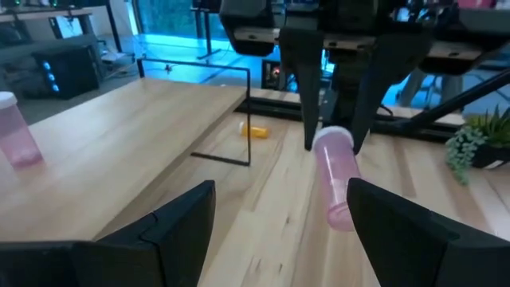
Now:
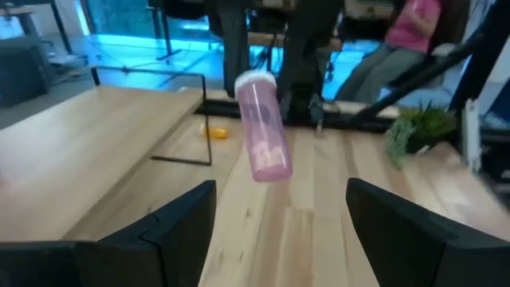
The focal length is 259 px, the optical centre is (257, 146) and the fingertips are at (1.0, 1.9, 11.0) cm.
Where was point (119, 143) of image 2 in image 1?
[159, 135]
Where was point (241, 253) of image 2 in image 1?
[280, 265]
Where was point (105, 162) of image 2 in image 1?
[144, 155]
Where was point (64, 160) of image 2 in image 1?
[103, 150]
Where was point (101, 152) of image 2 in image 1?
[141, 144]
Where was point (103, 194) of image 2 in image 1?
[140, 190]
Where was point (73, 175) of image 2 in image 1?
[111, 167]
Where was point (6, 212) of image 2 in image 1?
[42, 202]
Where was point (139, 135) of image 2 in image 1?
[181, 128]
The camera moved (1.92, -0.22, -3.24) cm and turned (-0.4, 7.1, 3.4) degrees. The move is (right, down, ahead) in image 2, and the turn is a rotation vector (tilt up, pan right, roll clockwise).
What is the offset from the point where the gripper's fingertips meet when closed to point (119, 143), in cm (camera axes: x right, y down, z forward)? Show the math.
In image 1: (159, 135)
Lens distortion: small
Without the rotation = (159, 135) rotated by (0.4, -7.1, -3.4) degrees = (120, 140)
Parallax in y = 140 − 143 = -3 px, too small to triangulate
Depth by eye ≈ 29.8 cm
Right of the camera ≈ -16.1 cm
Down from the camera ≈ -0.3 cm
Offset = (right, down, depth) − fingertips = (-16.1, -0.3, 29.8) − (1.0, 1.9, 11.0) = (-17.1, -2.2, 18.8) cm
Between the fingers? no
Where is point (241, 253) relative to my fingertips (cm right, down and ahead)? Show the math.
In image 1: (280, 265)
Lens distortion: small
Without the rotation = (280, 265) rotated by (0.4, -7.1, -3.4) degrees = (255, 262)
Parallax in x = 255 − 241 = 14 px
Pixels from centre = 255 − 257 = -2 px
Depth = (focal length × move right − pixels from centre × move ahead) ÷ parallax = (259 × 1.92 − (-2) × (-3.24)) ÷ 14 = (497.28 − 6.48) ÷ 14 = 490.8 ÷ 14 = 35.1 cm
Right of the camera ≈ -2.2 cm
Down from the camera ≈ 14.7 cm
Offset = (right, down, depth) − fingertips = (-2.2, 14.7, 35.1) − (1.0, 1.9, 11.0) = (-3.2, 12.8, 24.1) cm
Between the fingers? no
